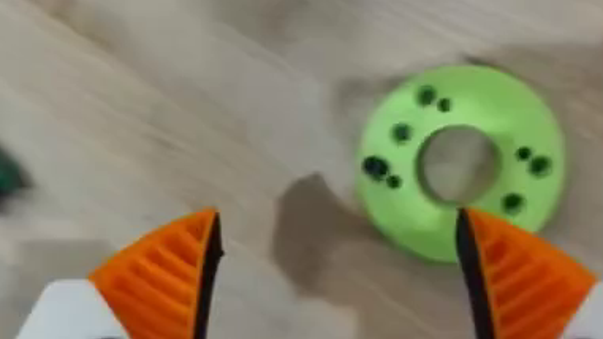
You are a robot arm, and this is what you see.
Q1. The spot at 10,3 further away than the spot at 580,244? Answer yes or no.
A1. yes

Q2. Which one is more in the foreground, the spot at 288,91 or the spot at 504,184?
A2. the spot at 504,184

Q3. i need the depth for the spot at 246,228
A rough figure will do. Spell it out.
A3. three hundred two millimetres

Q4. Give the depth of the spot at 315,146 relative to the camera. A rough figure will do. Spell it out.
A4. two hundred eighty-nine millimetres

Q5. Find the distance between the spot at 491,26 and the camera. A rough figure will do. Spell it out.
A5. two hundred sixty-three millimetres

Q6. Between the spot at 288,91 and the spot at 580,244, how far is it? A rough figure will do. Spell it out.
A6. one hundred fifty-seven millimetres

